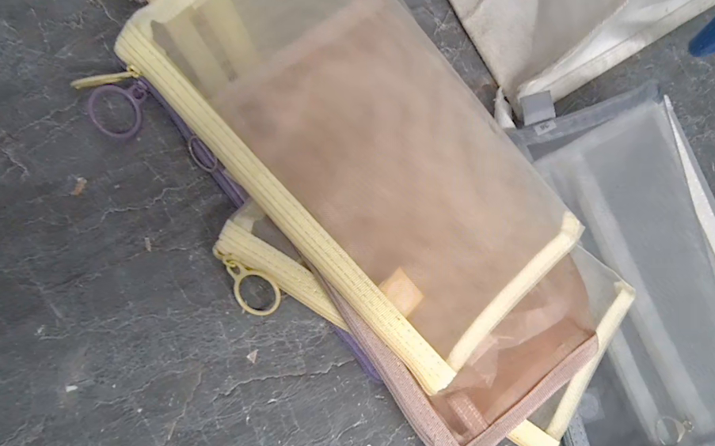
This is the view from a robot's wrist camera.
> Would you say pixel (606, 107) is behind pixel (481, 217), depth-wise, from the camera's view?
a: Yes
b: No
a
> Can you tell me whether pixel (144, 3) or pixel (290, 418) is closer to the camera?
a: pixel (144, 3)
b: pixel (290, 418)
b
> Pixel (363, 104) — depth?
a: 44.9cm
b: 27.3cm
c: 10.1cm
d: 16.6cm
b
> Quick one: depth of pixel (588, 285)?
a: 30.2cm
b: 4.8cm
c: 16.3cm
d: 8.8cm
a
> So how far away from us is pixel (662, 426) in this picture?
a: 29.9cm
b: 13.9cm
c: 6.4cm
a
